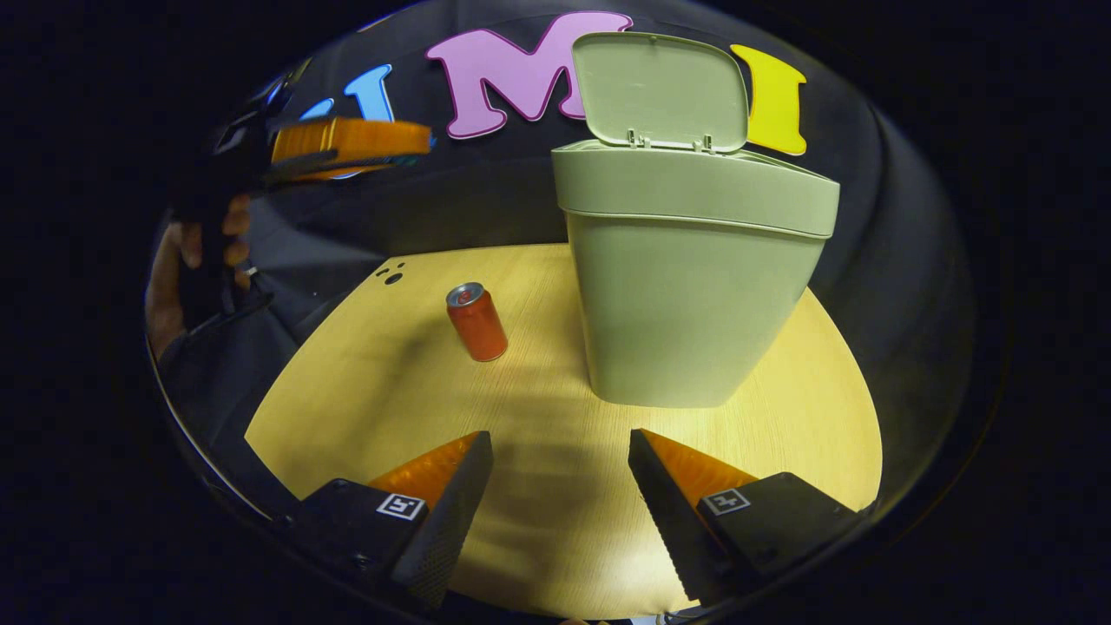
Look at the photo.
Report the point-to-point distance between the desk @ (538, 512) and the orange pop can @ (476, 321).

about 265 mm

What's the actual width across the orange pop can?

about 60 mm

